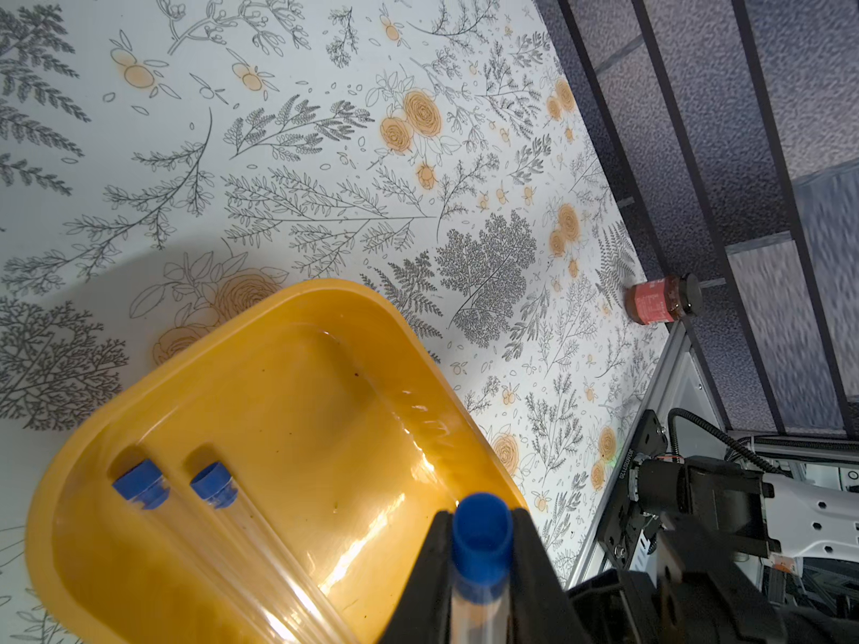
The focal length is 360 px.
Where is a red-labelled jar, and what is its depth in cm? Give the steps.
Position in the image: (659, 300)
Edges: (661, 279), (666, 322)
Size in pixels = sqrt((666 - 661)**2 + (322 - 279)**2) = 43 px
Real size ~ 5.5 cm
Distance from the camera = focal length * real size / size in pixels = 360 * 5.5 / 43 = 46.0 cm
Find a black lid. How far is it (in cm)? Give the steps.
Position in the image: (691, 296)
Edges: (688, 273), (692, 315)
Size in pixels = sqrt((692 - 688)**2 + (315 - 273)**2) = 42 px
Real size ~ 5.1 cm
Distance from the camera = focal length * real size / size in pixels = 360 * 5.1 / 42 = 43.7 cm
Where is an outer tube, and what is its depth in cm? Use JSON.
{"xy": [483, 521], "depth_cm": 8.3}
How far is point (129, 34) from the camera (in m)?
0.198
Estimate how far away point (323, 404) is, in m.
0.238
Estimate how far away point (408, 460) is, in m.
0.274
